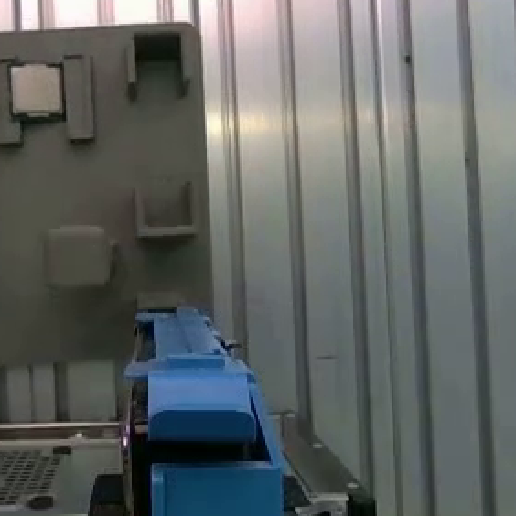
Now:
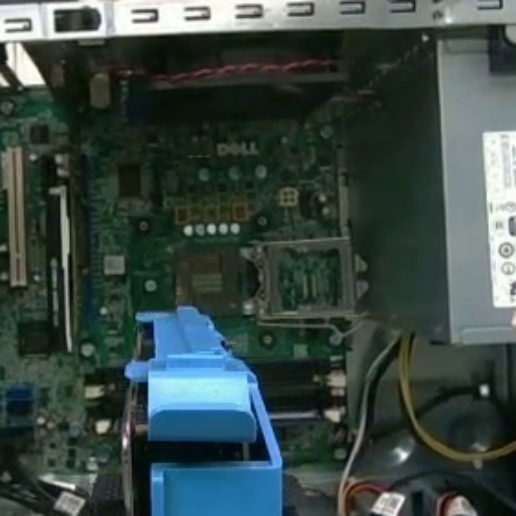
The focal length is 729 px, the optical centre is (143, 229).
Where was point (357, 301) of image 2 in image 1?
out of view
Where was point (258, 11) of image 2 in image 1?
out of view
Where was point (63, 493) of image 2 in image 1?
out of view
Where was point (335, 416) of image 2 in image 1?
out of view
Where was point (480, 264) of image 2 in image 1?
out of view
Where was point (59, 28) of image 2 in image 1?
out of view
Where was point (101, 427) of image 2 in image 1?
out of view
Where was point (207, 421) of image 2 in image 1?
moved
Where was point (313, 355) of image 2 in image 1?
out of view
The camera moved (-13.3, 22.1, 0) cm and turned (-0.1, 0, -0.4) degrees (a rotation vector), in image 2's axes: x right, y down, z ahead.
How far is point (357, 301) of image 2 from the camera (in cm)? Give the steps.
In image 1: out of view, so can't triangulate
Estimated depth ≈ 43.2 cm
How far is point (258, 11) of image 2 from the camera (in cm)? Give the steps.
In image 1: out of view, so can't triangulate
Estimated depth ≈ 30.6 cm
